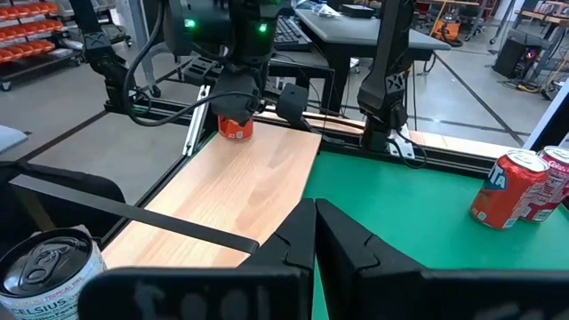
Question for the scene: gripper goes 20 inches ahead in its facing direction — is the red canned beverage @ (514, 181) still beyond it? Answer in JSON. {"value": false}
From the wrist camera, does the red canned beverage @ (514, 181) show up left or right of the gripper? Answer in JSON. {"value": "right"}
